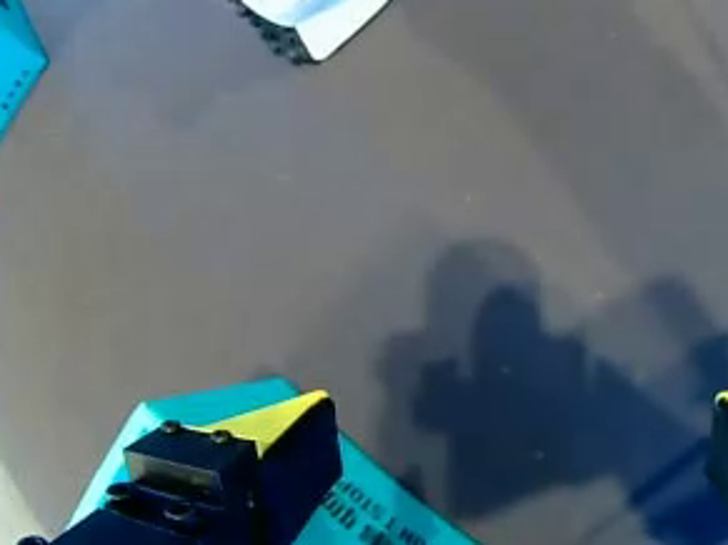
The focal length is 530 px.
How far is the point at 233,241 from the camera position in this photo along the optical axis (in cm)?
36.8

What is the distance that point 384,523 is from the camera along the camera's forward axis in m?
0.263

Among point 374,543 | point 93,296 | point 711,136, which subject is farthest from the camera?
point 93,296

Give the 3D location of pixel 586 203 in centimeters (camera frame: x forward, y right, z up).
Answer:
(30.3, 13.6, 4.2)

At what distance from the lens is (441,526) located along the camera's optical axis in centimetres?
29.9

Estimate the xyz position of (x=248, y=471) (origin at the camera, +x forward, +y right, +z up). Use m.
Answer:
(0.077, -0.019, -0.030)

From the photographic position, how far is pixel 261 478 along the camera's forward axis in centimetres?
8.0

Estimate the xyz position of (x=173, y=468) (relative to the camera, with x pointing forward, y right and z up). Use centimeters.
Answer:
(7.5, -3.1, -3.0)

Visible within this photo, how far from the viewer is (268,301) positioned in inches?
14.04

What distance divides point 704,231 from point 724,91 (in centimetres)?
10.3

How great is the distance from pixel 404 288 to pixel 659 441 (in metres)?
0.187

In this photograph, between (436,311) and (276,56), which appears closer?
(436,311)

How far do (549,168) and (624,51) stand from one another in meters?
0.102

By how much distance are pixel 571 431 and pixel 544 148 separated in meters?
0.180

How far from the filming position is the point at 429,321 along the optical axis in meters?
0.325

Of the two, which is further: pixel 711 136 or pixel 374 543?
pixel 711 136

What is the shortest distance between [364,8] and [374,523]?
1.064 feet

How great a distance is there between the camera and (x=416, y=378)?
325mm

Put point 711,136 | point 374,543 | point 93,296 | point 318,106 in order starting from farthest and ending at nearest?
1. point 93,296
2. point 318,106
3. point 711,136
4. point 374,543

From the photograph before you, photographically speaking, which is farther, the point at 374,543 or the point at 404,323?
the point at 404,323

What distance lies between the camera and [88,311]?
1.328 feet

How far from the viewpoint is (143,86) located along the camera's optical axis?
0.410 meters

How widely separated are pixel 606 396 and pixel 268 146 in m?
0.279
